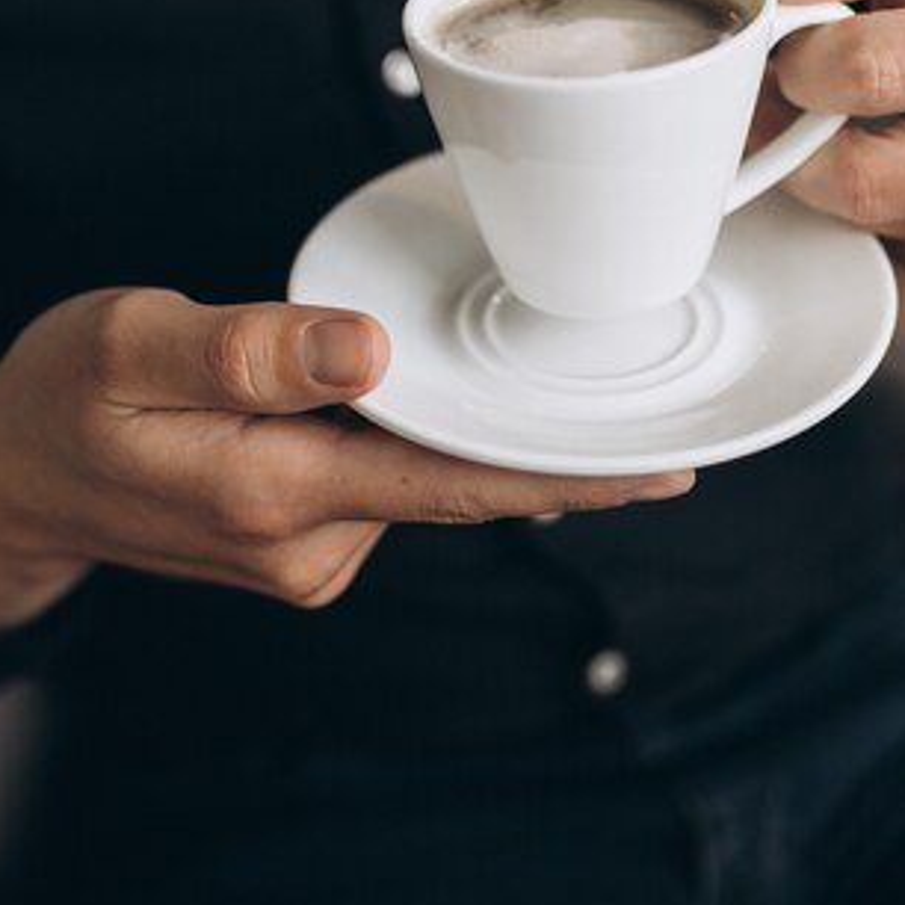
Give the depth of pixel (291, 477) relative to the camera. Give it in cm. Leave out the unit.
39.3
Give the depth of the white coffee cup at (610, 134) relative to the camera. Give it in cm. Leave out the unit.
38.6
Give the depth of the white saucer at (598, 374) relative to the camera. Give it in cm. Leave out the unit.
42.8
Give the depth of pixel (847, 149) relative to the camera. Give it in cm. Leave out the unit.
42.9
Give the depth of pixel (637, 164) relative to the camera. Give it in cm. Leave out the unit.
39.4
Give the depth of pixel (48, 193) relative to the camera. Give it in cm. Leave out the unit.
51.3
